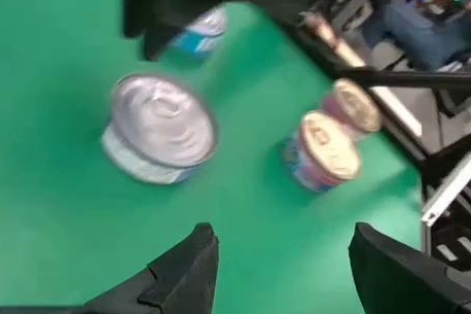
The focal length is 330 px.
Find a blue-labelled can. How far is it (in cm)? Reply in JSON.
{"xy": [197, 41], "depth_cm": 34.0}
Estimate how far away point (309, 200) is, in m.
0.364
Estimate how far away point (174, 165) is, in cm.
24.3
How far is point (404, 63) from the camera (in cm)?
226.4
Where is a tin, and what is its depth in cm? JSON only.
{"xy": [160, 132], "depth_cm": 24.4}
